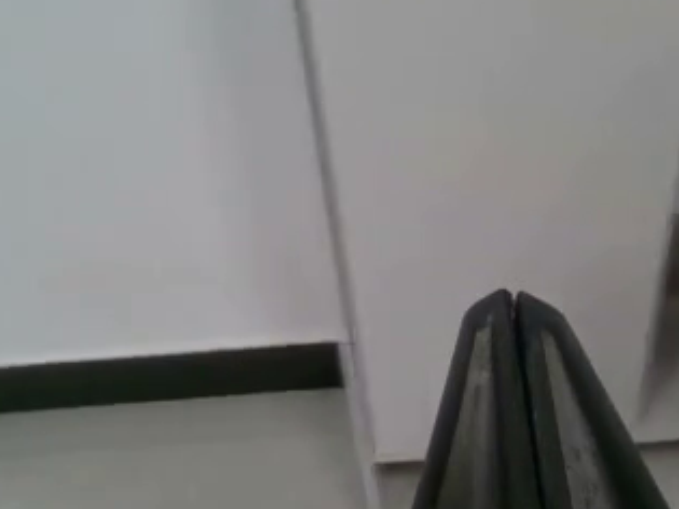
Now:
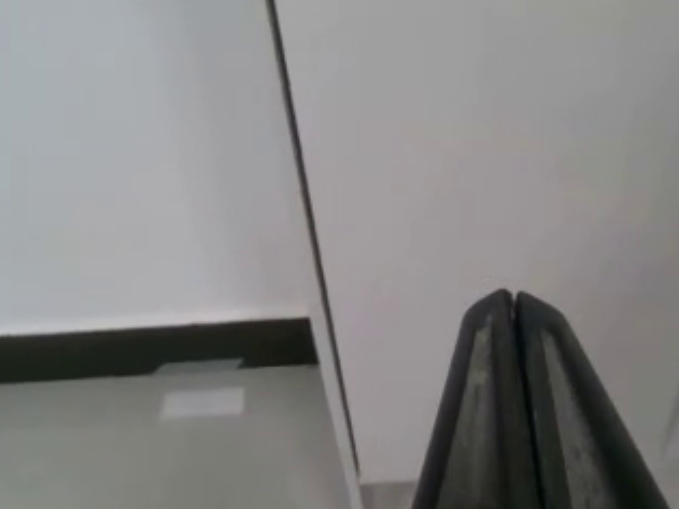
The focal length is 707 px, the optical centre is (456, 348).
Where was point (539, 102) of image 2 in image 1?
[508, 113]
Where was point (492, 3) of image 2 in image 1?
[466, 33]
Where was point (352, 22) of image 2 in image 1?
[356, 50]
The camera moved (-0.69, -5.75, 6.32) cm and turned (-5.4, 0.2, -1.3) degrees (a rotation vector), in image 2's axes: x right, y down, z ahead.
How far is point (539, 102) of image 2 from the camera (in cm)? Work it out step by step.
In image 1: (508, 113)
Lens distortion: small
Corrected for the turn = (508, 113) rotated by (5.4, -0.2, 1.3) degrees = (514, 38)
Shift in y = 38 - 102 = -64 px
Pixels from centre = 38 - 348 = -310 px
Depth = (focal length * move down - pixels from centre * move ahead) / shift = (707 * (-5.75) - (-310) * 6.32) / (-64) = (-4065.25 - (-1959.2)) / (-64) = -2106.05 / (-64) = 32.9 cm
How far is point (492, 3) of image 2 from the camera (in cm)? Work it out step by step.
In image 1: (466, 33)
Lens distortion: small
Corrected for the turn = (466, 33) rotated by (5.4, -0.2, 1.3) degrees = (472, -50)
Shift in y = -50 - 3 = -53 px
Pixels from centre = -50 - 348 = -398 px
Depth = (focal length * move down - pixels from centre * move ahead) / shift = (707 * (-5.75) - (-398) * 6.32) / (-53) = (-4065.25 - (-2515.36)) / (-53) = -1549.89 / (-53) = 29.2 cm
